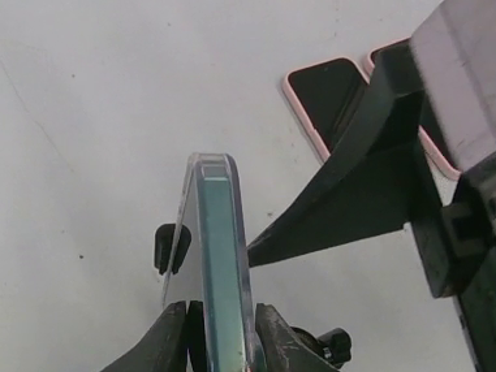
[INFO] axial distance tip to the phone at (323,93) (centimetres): 31.3
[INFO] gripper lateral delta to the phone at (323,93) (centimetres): right by 8.8
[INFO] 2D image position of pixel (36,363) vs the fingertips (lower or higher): lower
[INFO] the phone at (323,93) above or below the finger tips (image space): above
